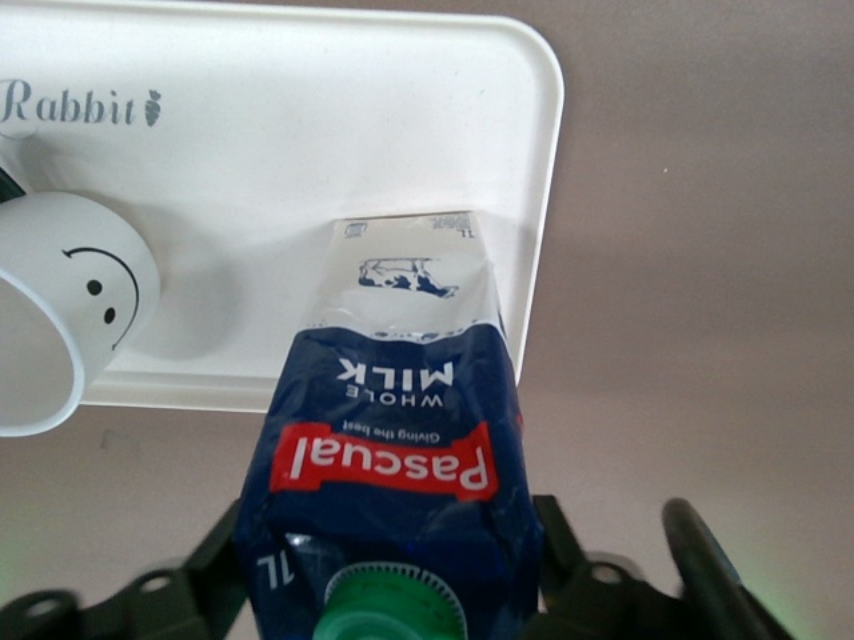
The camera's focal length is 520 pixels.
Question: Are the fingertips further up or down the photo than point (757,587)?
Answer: up

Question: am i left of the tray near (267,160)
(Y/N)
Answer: N

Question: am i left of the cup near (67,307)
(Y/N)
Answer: N

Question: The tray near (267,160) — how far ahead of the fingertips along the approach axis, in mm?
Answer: 107 mm

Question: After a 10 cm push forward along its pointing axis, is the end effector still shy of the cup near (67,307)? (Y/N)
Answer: N

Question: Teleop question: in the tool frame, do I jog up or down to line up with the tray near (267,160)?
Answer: up

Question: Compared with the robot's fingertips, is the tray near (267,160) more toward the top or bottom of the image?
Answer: top

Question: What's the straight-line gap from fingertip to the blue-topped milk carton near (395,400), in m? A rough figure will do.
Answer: 0.05 m

